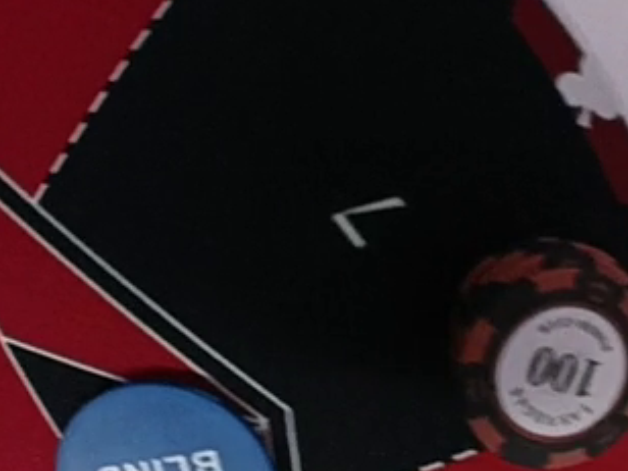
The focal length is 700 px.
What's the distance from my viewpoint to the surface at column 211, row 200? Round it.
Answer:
0.14 m.
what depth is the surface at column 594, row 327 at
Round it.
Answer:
I'd say 0.12 m.
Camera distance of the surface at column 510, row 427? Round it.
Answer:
Roughly 0.13 m from the viewpoint.
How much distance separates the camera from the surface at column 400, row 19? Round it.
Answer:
Depth: 0.14 m.
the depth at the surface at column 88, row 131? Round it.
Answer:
Estimated at 0.14 m.
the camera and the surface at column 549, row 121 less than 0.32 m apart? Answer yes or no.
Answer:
yes
